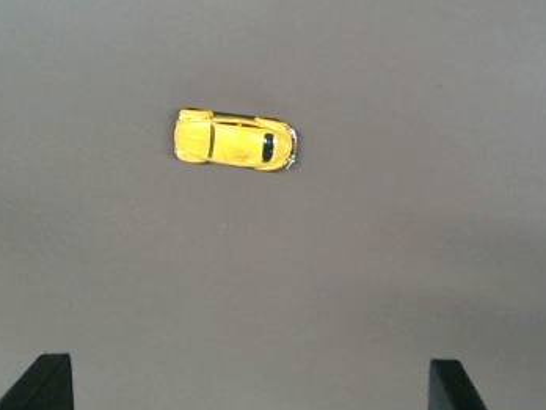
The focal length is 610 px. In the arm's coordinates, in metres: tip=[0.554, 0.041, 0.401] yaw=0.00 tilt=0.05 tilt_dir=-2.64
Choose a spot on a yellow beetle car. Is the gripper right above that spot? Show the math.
Yellow beetle car: pixel (258, 143)
Where the gripper would land: (297, 154)
Gap right in the picture ≈ -0.033 m
Gap up in the picture ≈ 0.015 m
Picture right, in the arm's axes = (cos(yaw), sin(yaw)) = (cos(0.00), sin(0.00)) = (1.000, 0.000)
Picture up, in the arm's axes = (-sin(yaw), cos(yaw)) = (0.000, 1.000)
Move = gap right × picture right + gap up × picture up = -0.033 × (1.000, 0.000) + 0.015 × (0.000, 1.000) = (-0.033, 0.015) m
Target = tip + move = (0.554, 0.041) + (-0.033, 0.015) = (0.521, 0.056) m
Length of the move = √((-0.033)² + 0.015²) = 0.036 m
Lined up (within 0.02 m)? 0.036 ≥ 0.02, so no
